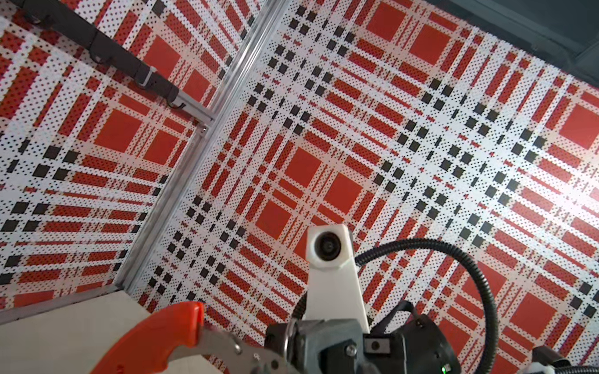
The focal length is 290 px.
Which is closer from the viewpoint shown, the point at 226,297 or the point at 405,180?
the point at 405,180

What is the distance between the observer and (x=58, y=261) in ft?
1.990

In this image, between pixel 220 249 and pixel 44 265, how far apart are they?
338mm

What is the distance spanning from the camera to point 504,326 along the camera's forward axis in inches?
23.59

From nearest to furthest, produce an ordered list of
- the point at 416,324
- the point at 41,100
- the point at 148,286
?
the point at 416,324 < the point at 41,100 < the point at 148,286

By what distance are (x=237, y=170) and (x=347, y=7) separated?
0.452 meters

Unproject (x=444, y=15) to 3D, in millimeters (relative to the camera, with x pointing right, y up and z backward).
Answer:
(331, 360, -691)

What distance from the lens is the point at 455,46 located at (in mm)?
679

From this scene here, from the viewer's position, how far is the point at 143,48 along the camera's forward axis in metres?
0.533

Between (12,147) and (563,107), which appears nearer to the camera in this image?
(12,147)

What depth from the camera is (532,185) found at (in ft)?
2.023

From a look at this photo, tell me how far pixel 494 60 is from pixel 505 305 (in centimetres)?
50.4

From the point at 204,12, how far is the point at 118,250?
1.767 feet

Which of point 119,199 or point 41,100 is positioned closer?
point 41,100

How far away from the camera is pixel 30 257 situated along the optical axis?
0.556 meters

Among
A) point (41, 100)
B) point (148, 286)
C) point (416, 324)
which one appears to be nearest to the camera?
point (416, 324)

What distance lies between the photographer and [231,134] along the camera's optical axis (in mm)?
773

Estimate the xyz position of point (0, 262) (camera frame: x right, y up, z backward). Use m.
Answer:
(-0.505, -0.123, -0.517)

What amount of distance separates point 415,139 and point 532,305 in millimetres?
417

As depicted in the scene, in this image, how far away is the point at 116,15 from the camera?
0.470m

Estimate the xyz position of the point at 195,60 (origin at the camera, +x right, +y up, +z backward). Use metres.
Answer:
(-0.212, 0.240, -0.645)

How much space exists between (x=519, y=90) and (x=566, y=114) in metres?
0.105

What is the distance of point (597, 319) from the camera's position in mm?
566
